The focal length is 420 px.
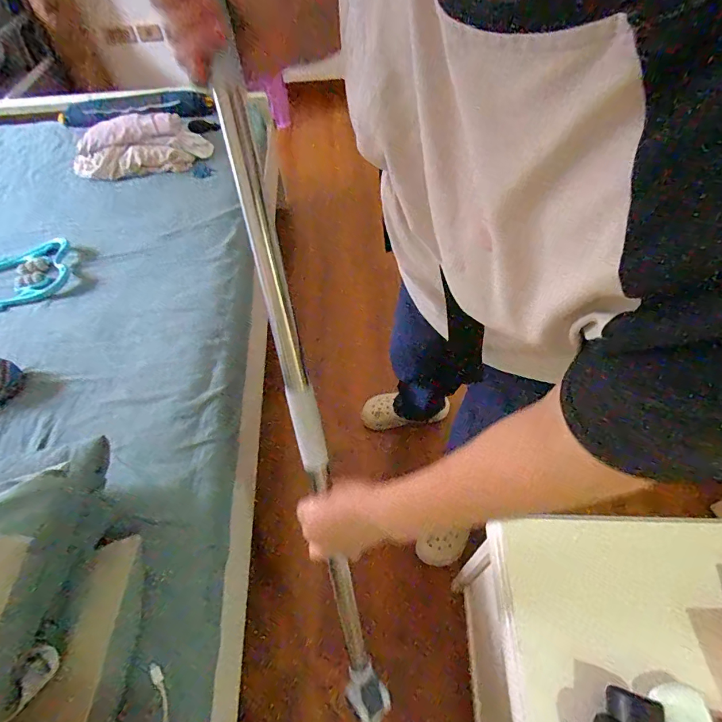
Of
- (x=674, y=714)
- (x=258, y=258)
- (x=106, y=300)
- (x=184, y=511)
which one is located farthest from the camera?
(x=106, y=300)

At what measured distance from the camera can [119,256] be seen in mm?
1027

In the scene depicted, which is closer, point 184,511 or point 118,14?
point 184,511

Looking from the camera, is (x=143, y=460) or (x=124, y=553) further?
(x=143, y=460)

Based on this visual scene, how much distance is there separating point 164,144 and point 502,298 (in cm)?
139.3

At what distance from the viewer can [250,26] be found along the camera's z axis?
0.33 meters

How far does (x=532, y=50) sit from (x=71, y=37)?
2537 mm

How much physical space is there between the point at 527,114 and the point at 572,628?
56.7cm

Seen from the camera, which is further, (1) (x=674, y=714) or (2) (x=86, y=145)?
(2) (x=86, y=145)

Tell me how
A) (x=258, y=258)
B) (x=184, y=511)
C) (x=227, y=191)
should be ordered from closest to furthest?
1. (x=258, y=258)
2. (x=184, y=511)
3. (x=227, y=191)

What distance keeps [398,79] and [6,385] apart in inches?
35.23

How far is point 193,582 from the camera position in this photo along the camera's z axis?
2.049 feet

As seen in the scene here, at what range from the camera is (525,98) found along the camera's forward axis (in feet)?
0.52

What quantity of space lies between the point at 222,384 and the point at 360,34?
66.1 cm

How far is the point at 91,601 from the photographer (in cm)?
50.9

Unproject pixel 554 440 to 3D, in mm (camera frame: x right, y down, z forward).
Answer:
(145, 60, 314)

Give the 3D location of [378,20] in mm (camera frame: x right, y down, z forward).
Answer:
(10, -187, 230)

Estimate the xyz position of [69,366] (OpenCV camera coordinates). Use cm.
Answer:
(-57.5, 1.1, 82.6)

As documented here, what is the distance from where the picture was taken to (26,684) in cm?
43.2

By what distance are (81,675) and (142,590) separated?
105mm

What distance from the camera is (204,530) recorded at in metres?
0.67

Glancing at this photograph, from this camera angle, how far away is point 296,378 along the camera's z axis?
0.41 meters

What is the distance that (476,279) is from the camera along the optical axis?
0.828 ft
